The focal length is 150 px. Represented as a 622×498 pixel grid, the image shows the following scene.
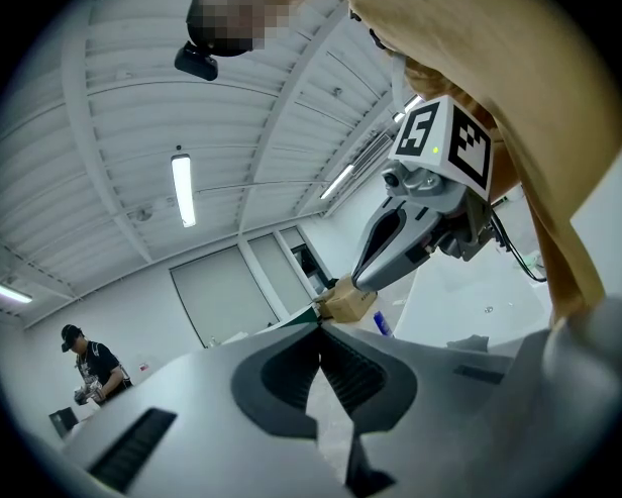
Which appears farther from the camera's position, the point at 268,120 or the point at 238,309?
the point at 238,309

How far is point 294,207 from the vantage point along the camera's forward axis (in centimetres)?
408.9

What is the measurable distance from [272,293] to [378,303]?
216.0 cm

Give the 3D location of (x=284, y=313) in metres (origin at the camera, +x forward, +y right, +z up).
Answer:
(3.126, -0.582, -1.397)

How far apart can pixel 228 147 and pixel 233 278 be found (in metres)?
2.46

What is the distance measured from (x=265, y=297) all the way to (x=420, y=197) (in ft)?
11.29

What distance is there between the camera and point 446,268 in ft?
4.22

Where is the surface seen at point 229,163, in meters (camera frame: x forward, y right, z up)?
(1.753, -1.094, 1.147)

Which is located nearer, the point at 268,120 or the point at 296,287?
the point at 268,120

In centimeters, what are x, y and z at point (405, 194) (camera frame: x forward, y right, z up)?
(14.3, 10.1, 5.9)

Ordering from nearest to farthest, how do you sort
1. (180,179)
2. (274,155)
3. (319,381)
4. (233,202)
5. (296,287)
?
(180,179) < (319,381) < (274,155) < (233,202) < (296,287)

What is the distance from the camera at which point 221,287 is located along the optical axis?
2819 mm

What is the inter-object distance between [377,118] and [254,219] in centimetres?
324.4

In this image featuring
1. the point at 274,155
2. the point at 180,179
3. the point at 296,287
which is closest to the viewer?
the point at 180,179

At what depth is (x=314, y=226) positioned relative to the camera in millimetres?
4644

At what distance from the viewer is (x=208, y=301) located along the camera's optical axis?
257.7cm

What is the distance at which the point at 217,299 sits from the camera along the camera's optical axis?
268.4 centimetres

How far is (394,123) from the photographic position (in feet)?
8.46

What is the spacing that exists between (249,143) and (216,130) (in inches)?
19.03

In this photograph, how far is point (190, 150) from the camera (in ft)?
4.10

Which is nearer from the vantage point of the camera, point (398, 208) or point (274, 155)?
point (398, 208)

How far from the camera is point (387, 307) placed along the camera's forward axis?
2205 millimetres

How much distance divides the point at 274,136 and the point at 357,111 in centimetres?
157.1
